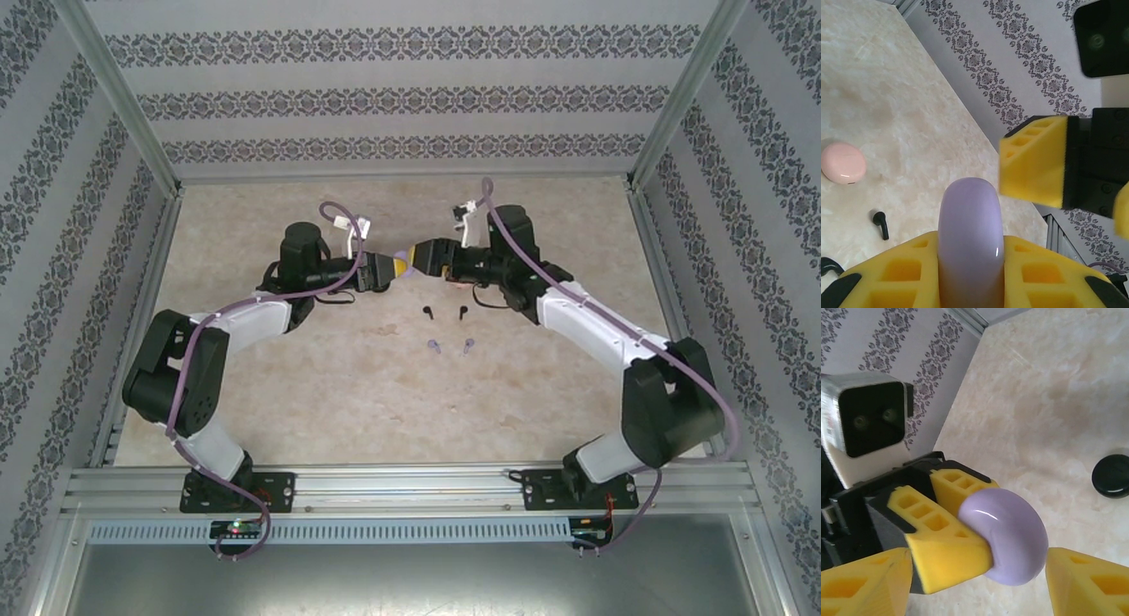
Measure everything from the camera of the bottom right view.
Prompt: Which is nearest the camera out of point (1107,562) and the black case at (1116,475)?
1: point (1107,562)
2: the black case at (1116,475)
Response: 1

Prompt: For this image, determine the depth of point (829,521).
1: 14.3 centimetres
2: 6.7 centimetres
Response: 1

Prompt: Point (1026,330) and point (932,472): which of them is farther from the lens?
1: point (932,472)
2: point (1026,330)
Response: 2

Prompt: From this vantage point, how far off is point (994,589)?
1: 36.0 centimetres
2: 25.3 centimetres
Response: 1

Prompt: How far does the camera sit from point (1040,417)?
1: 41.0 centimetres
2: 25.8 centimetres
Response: 1

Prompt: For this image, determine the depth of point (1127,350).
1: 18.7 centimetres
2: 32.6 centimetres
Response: 2

